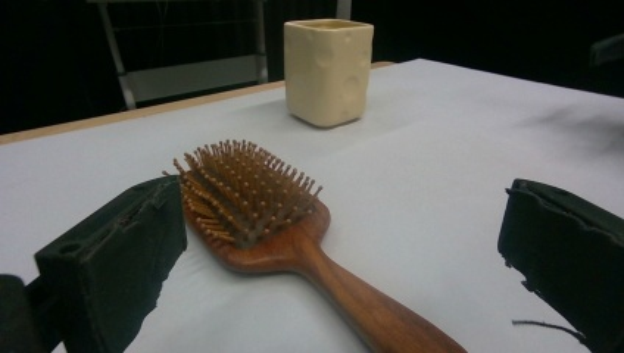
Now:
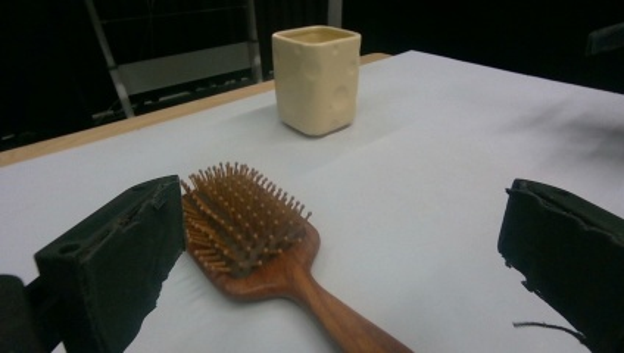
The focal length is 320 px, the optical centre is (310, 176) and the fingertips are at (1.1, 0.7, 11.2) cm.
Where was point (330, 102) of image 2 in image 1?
[341, 91]
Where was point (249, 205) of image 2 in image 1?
[257, 174]
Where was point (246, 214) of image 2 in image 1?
[253, 182]
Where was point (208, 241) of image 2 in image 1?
[211, 211]
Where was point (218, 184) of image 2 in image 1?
[224, 155]
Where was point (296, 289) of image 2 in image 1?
[305, 261]
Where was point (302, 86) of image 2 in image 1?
[313, 73]
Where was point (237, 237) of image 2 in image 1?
[243, 205]
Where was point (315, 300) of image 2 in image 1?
[326, 272]
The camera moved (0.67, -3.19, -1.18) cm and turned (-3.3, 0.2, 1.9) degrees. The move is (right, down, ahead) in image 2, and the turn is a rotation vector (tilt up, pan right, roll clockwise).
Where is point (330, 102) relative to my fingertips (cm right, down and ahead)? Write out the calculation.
Same point in image 1: (341, 91)
Lens distortion: small
Corrected for the turn = (341, 91) rotated by (3.3, -0.2, -1.9) degrees = (337, 70)
Disparity in y = 70 − 102 = -32 px
Pixels from centre = 70 − 176 = -106 px
Depth = (focal length × move down − pixels from centre × move ahead) ÷ disparity = (320 × (-3.19) − (-106) × (-1.18)) ÷ (-32) = (-1020.8 − 125.08) ÷ (-32) = -1145.88 ÷ (-32) = 35.8 cm
Right of the camera = (x − centre x) × depth ÷ focal length = (330 − 310) × 35.8 ÷ 320 = 2.2 cm
Down from the camera = (y − centre y) × depth ÷ focal length = (102 − 176) × 35.8 ÷ 320 = -8.3 cm
Offset = (right, down, depth) − fingertips = (2.2, -8.3, 35.8) − (1.1, 0.7, 11.2) = (1.1, -9.0, 24.6) cm
Between the fingers? no
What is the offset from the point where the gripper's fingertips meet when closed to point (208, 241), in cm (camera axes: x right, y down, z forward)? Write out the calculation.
Same point in image 1: (211, 211)
Lens distortion: small
Corrected for the turn = (211, 211) rotated by (3.3, -0.2, -1.9) degrees = (211, 196)
Disparity in y = 196 − 241 = -45 px
Pixels from centre = 196 − 176 = 20 px
Depth = (focal length × move down − pixels from centre × move ahead) ÷ disparity = (320 × (-3.19) − 20 × (-1.18)) ÷ (-45) = (-1020.8 − (-23.6)) ÷ (-45) = -997.2 ÷ (-45) = 22.2 cm
Right of the camera = (x − centre x) × depth ÷ focal length = (208 − 310) × 22.2 ÷ 320 = -7.1 cm
Down from the camera = (y − centre y) × depth ÷ focal length = (241 − 176) × 22.2 ÷ 320 = 4.5 cm
Offset = (right, down, depth) − fingertips = (-7.1, 4.5, 22.2) − (1.1, 0.7, 11.2) = (-8.2, 3.8, 11.0) cm
Between the fingers? no
